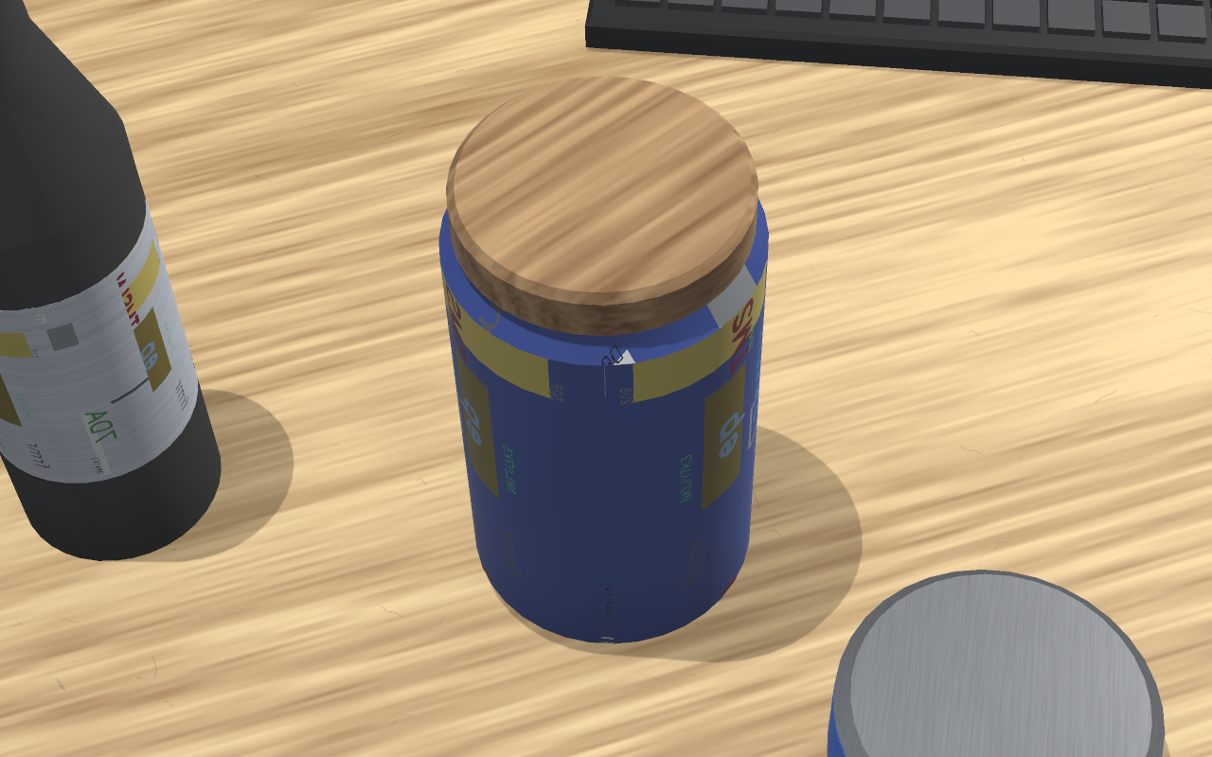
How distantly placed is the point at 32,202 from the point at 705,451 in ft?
0.574

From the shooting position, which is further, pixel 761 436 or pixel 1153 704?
pixel 761 436

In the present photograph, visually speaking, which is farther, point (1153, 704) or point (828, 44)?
point (828, 44)

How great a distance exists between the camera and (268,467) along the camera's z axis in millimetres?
614

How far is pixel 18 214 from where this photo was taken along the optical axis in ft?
1.582

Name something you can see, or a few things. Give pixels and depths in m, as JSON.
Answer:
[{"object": "jar", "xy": [607, 352], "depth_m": 0.467}]

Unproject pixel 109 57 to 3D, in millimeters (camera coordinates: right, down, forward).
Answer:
(-179, -116, 727)

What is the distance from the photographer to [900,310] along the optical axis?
0.647 m

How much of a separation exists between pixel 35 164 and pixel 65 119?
0.013m

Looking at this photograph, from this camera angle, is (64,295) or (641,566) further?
(641,566)

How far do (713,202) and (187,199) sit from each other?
271mm

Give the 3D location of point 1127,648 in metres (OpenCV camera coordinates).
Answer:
(0.137, 0.071, 0.530)

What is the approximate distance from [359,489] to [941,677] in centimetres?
18.7

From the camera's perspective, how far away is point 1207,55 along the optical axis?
2.286 ft

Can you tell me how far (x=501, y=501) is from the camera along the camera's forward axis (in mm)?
532

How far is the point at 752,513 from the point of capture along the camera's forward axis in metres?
0.600

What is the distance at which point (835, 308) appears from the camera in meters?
0.648

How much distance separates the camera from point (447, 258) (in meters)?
0.487
